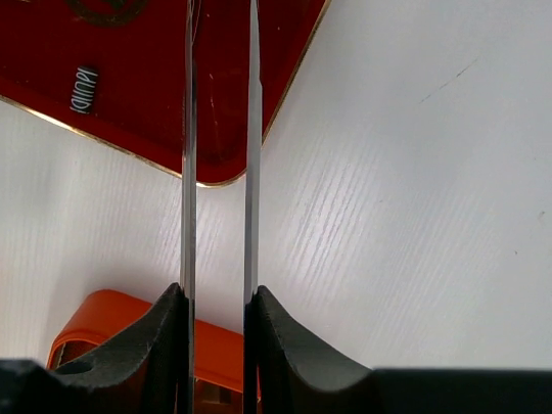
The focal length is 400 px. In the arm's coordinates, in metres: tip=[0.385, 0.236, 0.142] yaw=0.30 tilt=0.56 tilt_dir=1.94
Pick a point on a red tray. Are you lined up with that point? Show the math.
Red tray: pixel (18, 50)
Going straight down, the gripper lands at: (229, 214)
Offset right in the image ~ -0.126 m
Offset up in the image ~ 0.098 m
Image right, in the arm's axes = (cos(yaw), sin(yaw)) = (cos(0.30), sin(0.30)) = (0.955, 0.296)
Image up, in the arm's axes = (-sin(yaw), cos(yaw)) = (-0.296, 0.955)
Move = offset right * image right + offset up * image up = -0.126 * (0.955, 0.296) + 0.098 * (-0.296, 0.955) = (-0.149, 0.056) m
New position = tip + move = (0.385, 0.236) + (-0.149, 0.056) = (0.236, 0.292) m
Distance to move = sqrt((-0.149)**2 + 0.056**2) = 0.159 m
Lined up (within 0.02 m)? 0.159 >= 0.02, so no
